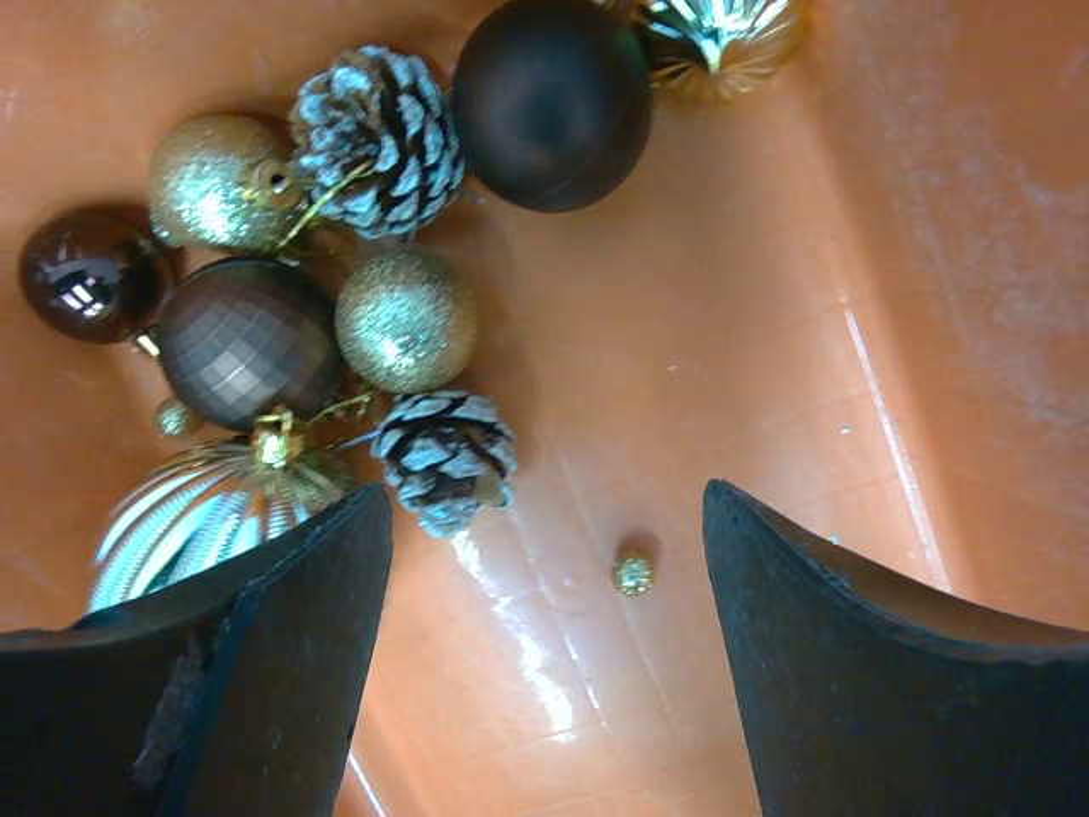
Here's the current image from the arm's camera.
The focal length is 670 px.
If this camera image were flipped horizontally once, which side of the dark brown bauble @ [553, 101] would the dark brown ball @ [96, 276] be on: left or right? Right
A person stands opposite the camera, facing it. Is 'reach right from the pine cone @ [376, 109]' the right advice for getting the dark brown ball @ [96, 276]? Yes
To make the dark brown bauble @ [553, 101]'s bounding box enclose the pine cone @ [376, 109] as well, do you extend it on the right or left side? Left
